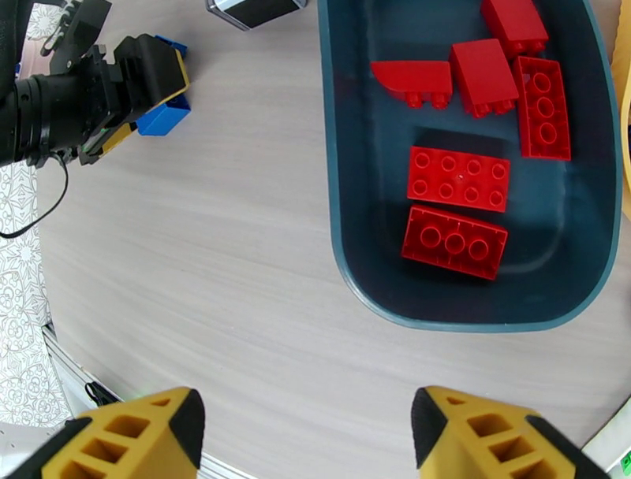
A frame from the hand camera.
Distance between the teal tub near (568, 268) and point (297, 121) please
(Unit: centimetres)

21.0 centimetres

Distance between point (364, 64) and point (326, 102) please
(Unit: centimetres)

6.5 centimetres

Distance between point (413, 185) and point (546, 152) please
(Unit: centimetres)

9.0 centimetres

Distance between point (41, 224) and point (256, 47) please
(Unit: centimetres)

46.4 centimetres

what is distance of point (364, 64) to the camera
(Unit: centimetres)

18.9 centimetres

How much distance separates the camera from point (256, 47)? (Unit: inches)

8.8 inches

